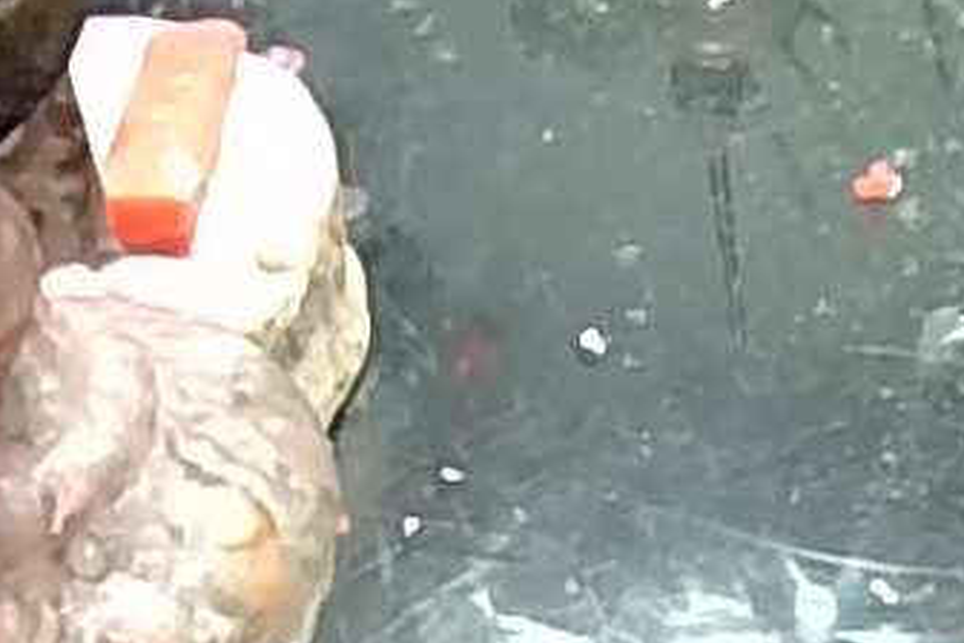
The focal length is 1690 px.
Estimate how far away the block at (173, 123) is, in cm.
27.7
